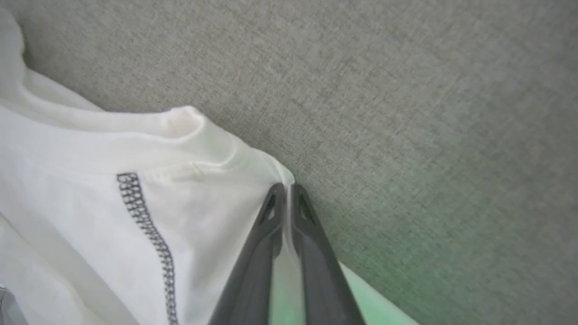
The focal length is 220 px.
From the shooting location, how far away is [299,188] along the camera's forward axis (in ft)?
0.306

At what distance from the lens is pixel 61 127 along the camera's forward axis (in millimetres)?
103

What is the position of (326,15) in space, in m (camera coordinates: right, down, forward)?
(0.016, -0.059, 0.089)

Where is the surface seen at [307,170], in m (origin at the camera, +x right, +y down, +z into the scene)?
(0.008, 0.004, 0.096)

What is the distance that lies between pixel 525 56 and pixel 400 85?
0.048 m

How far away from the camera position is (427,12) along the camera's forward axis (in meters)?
0.084

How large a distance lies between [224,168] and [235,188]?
0.010 metres

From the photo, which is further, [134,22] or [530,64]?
[134,22]

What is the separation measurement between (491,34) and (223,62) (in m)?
0.108

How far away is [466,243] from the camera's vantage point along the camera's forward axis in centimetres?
9.0

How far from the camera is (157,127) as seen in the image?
0.098 metres

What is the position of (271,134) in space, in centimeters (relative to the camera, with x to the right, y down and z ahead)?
(-0.7, -1.2, 9.7)

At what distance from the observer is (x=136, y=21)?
10.1cm

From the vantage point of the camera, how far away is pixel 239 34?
9.5 cm

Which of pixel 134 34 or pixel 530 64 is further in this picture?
pixel 134 34

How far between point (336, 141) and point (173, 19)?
92mm

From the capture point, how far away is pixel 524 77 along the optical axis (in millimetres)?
81

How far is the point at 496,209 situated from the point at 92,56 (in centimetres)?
19.7

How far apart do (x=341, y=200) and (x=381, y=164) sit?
2.2 centimetres

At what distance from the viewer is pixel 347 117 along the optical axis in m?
0.092
